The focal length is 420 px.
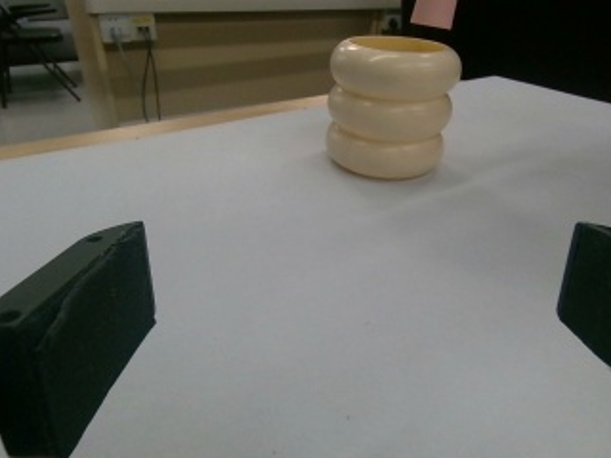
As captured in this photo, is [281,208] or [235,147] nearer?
[281,208]

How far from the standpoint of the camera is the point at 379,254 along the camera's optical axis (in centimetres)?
25.8

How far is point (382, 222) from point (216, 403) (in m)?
0.169

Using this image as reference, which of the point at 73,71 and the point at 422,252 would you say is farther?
the point at 73,71

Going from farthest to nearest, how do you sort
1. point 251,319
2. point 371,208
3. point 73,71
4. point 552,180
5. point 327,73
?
1. point 73,71
2. point 327,73
3. point 552,180
4. point 371,208
5. point 251,319

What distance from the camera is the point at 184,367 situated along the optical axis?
183 millimetres

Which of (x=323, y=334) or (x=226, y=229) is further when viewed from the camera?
(x=226, y=229)

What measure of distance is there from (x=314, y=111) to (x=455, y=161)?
193mm

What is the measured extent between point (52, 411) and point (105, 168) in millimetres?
326

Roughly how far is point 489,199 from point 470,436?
21.0 cm

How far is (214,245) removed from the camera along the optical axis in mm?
262

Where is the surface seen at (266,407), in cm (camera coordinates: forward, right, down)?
(16.8, -1.6, 7.2)

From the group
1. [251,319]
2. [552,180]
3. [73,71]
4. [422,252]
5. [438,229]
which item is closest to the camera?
[251,319]

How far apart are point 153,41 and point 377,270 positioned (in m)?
1.461

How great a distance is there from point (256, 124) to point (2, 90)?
11.050 ft

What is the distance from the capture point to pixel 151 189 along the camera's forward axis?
321mm

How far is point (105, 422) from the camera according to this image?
0.160 metres

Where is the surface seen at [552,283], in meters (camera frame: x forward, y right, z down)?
(0.239, 0.144, 0.032)

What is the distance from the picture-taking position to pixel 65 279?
6.6 cm

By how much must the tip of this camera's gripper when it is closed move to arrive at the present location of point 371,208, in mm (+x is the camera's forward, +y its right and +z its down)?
(195, 37, -17)

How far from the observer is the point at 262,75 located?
1.654 meters

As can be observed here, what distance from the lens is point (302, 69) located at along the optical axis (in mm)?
1720

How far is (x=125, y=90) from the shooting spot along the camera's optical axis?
1.459 m

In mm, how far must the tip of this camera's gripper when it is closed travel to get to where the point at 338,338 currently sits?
101

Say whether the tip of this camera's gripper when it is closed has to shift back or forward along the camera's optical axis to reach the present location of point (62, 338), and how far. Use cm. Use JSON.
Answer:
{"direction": "back", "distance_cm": 4.9}

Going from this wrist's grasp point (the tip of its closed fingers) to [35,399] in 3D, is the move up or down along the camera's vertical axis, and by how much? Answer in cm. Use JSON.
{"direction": "down", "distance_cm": 2.2}

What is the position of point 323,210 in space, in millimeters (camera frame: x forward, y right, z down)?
(301, 13, -13)
